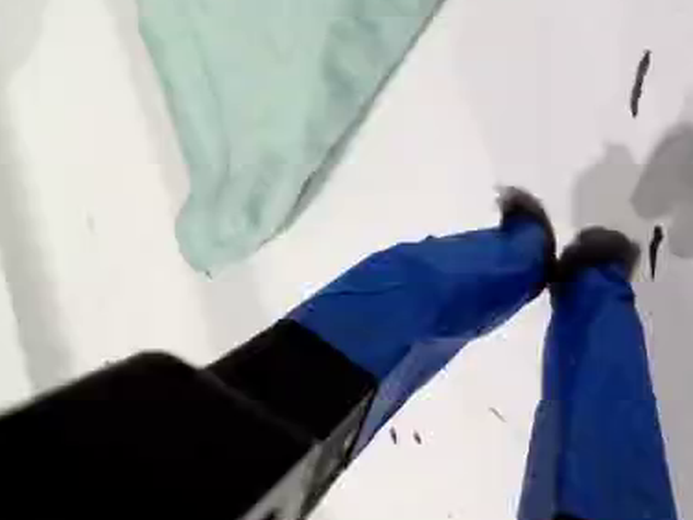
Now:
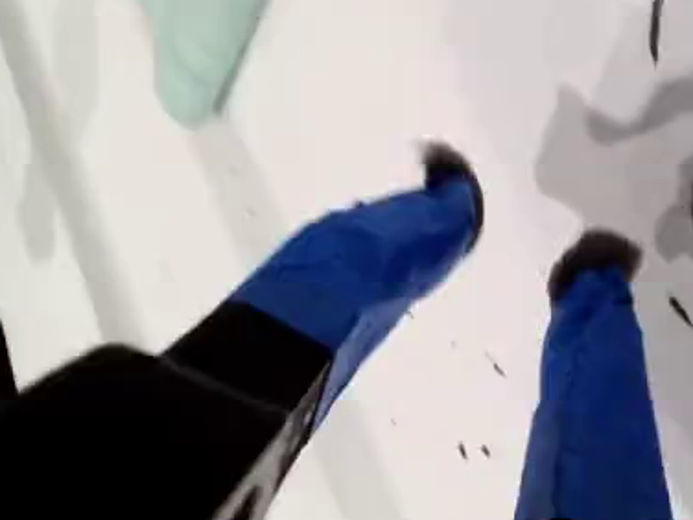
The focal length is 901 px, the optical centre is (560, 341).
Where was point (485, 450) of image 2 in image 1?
[418, 445]
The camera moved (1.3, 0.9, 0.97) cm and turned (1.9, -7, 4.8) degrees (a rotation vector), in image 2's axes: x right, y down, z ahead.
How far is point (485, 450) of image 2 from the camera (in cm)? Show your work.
Same point in image 1: (418, 445)
Lens distortion: small
With the camera's turn undone = (418, 445) rotated by (-1.9, 7, -4.8) degrees = (539, 481)
Disparity in x = 539 - 485 = 54 px
Pixels from centre = 539 - 560 = -21 px
Depth = (focal length · move right - pixels from centre · move ahead) / disparity = (901 · 1.3 - (-21) · 0.97) / 54 = (1171.3 - (-20.37)) / 54 = 1191.67 / 54 = 22.1 cm
